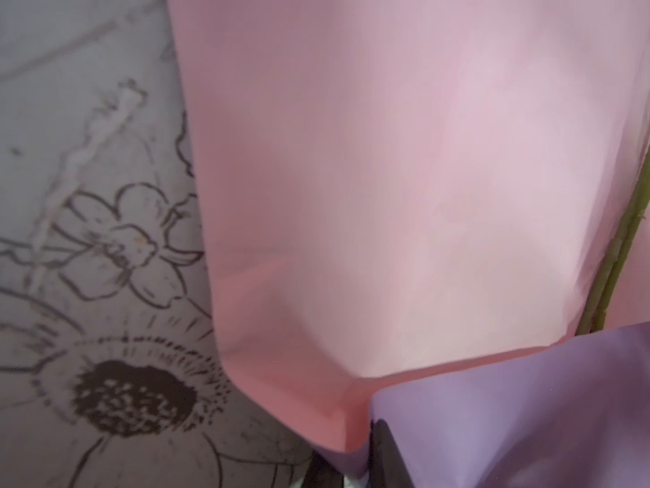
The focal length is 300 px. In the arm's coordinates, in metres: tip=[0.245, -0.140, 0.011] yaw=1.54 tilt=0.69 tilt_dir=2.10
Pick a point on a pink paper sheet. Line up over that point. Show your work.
Pink paper sheet: pixel (419, 141)
Where the gripper would land: (353, 439)
Error right in the picture ≈ 0.018 m
Error up in the picture ≈ 0.085 m
Picture right, in the arm's axes = (cos(yaw), sin(yaw)) = (cos(1.54), sin(1.54)) = (0.031, 1.000)
Picture up, in the arm's axes = (-sin(yaw), cos(yaw)) = (-1.000, 0.031)
Move = error right × picture right + error up × picture up = 0.018 × (0.031, 1.000) + 0.085 × (-1.000, 0.031) = (-0.084, 0.021) m
New position = tip + move = (0.245, -0.140) + (-0.084, 0.021) = (0.161, -0.119) m
Distance to move = √((-0.084)² + 0.021²) = 0.087 m
Lined up to begin with (within 0.02 m)? 0.087 ≥ 0.02, so no
